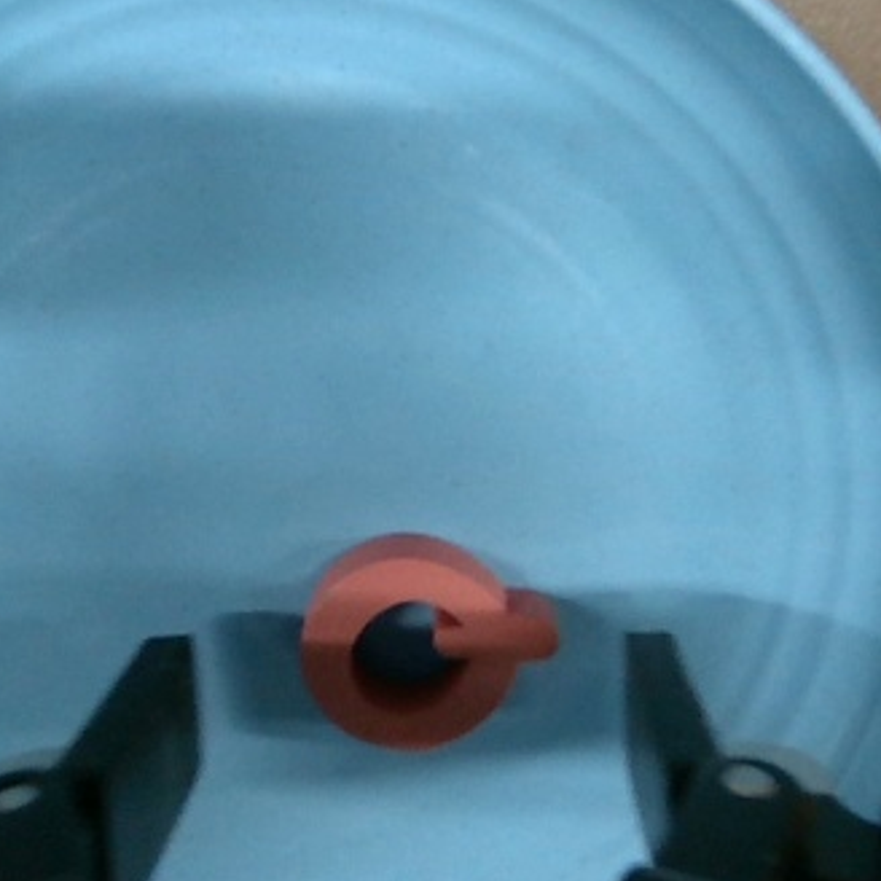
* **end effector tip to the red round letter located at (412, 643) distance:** 8 mm
